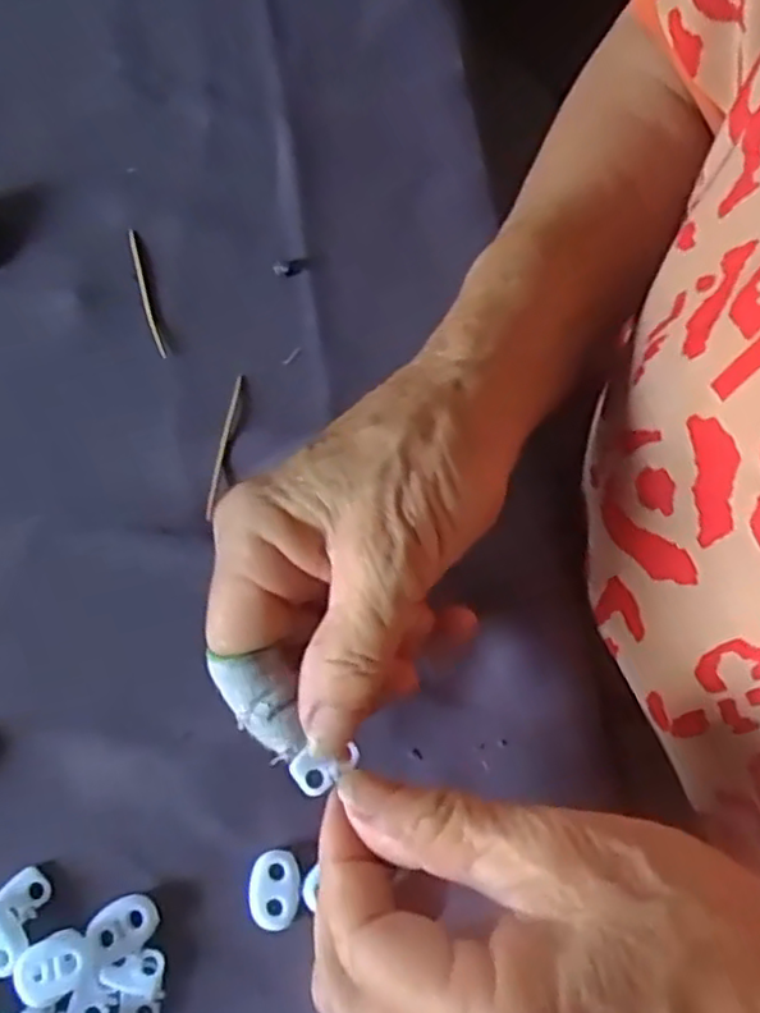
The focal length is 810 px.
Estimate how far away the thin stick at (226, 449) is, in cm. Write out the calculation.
Edges: (243, 374), (211, 522)
Real size ≈ 5.6 cm
Size in the image = √((243 - 211)² + (522 - 374)²) = 151 px
Depth = focal length × real size / size in the image = 810 × 5.6 / 151 = 30.0 cm
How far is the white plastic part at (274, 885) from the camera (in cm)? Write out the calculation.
Edges: (276, 849), (272, 932)
Real size ≈ 2.6 cm
Size in the image = √((276 - 272)² + (932 - 849)²) = 83 px
Depth = focal length × real size / size in the image = 810 × 2.6 / 83 = 25.4 cm
